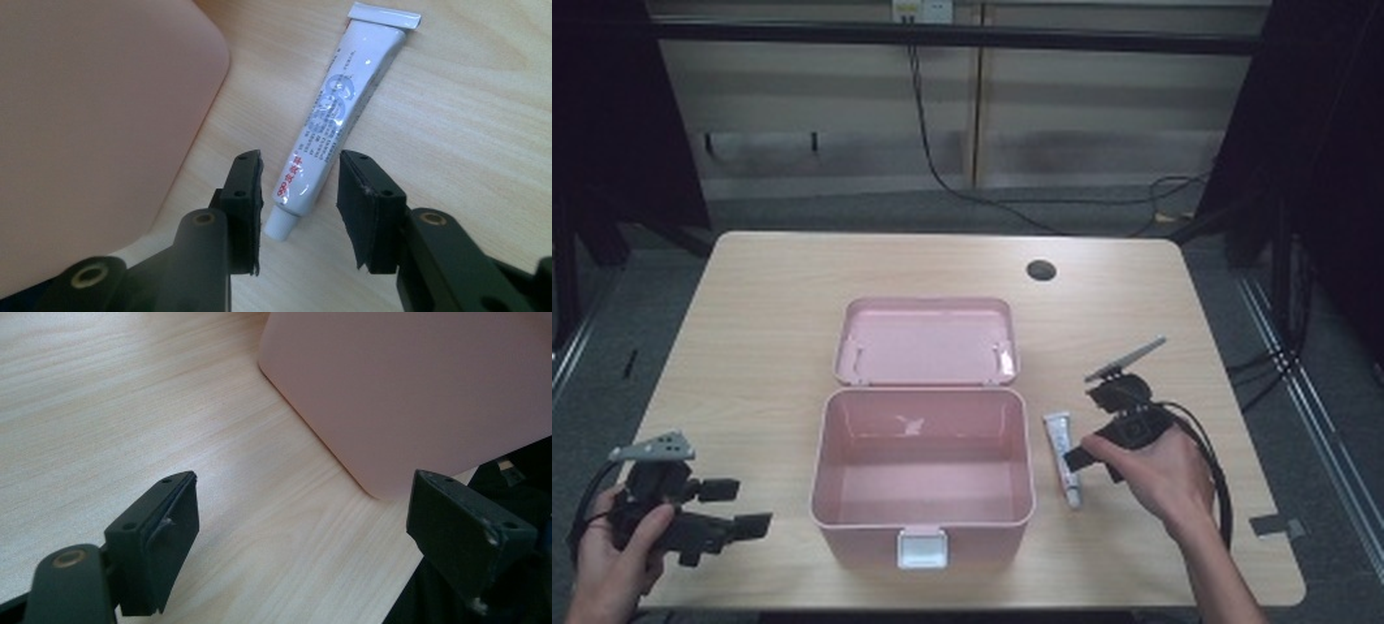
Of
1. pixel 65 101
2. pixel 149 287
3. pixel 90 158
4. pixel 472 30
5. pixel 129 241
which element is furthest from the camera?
pixel 129 241

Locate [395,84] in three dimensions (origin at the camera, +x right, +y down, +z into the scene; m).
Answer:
(0.061, -0.036, 0.145)

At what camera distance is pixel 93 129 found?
0.342 feet

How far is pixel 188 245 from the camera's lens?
6.0cm

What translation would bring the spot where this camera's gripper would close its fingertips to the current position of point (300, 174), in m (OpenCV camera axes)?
(0.003, 0.002, 0.028)

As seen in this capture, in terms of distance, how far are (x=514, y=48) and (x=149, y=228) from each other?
0.220 metres

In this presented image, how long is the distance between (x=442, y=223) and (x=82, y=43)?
111 mm

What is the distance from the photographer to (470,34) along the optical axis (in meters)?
0.135

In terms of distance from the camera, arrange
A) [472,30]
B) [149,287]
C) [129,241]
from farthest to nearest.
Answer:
[129,241] → [472,30] → [149,287]

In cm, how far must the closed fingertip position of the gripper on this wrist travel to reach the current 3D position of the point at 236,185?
3.7

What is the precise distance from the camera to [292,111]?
0.159 metres

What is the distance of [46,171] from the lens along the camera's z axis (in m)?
0.096

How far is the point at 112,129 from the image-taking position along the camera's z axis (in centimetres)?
11.3

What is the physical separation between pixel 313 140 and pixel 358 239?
0.065 metres

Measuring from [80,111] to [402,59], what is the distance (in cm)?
14.4

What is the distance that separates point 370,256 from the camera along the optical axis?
7.6cm

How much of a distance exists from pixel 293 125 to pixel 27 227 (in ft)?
0.403

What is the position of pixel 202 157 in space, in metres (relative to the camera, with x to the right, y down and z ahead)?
(-0.045, 0.001, 0.174)

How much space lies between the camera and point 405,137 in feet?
0.471

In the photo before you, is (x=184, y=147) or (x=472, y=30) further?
(x=184, y=147)

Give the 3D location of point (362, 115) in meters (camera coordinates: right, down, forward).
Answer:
(0.046, -0.021, 0.149)

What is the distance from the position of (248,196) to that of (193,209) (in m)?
0.113

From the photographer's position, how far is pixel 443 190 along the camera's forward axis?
13.9 cm

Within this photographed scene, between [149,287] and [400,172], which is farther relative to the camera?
[400,172]

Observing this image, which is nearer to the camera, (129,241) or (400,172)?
(400,172)

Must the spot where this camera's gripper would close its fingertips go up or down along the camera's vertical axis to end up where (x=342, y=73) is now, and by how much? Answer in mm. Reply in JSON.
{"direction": "up", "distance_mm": 47}

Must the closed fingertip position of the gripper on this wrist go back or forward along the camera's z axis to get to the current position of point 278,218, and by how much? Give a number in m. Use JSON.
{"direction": "forward", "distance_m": 0.032}
